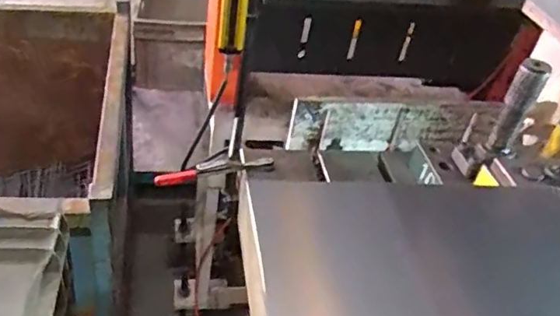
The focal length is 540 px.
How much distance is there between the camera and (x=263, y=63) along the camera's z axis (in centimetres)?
144.0

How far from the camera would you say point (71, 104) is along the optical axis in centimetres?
194.4

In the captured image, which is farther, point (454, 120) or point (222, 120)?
point (222, 120)

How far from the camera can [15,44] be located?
1701 mm

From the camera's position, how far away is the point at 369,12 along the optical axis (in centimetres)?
135.4

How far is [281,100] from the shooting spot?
154.6 cm

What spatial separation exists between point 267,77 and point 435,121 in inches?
17.42

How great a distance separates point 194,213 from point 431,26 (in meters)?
1.104

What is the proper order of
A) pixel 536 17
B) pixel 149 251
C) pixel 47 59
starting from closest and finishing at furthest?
pixel 536 17 < pixel 47 59 < pixel 149 251

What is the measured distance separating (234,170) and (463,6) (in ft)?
2.083

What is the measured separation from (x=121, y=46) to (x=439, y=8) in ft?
2.693

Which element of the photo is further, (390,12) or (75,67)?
(75,67)

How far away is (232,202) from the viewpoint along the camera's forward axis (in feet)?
4.066

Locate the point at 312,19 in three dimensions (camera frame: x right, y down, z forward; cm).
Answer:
(7.5, -33.8, 136.7)

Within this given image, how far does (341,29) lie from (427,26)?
201 millimetres

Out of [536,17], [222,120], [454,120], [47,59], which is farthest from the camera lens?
[47,59]

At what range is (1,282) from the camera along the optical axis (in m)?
0.491

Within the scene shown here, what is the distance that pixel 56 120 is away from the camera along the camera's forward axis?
1977mm

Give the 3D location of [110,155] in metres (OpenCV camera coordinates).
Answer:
(-0.389, -0.006, 1.214)

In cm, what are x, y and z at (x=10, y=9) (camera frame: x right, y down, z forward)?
(-85.3, -47.1, 164.4)

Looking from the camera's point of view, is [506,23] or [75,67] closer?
[506,23]

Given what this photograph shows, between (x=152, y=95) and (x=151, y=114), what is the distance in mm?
136

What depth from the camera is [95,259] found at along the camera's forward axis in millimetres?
1176
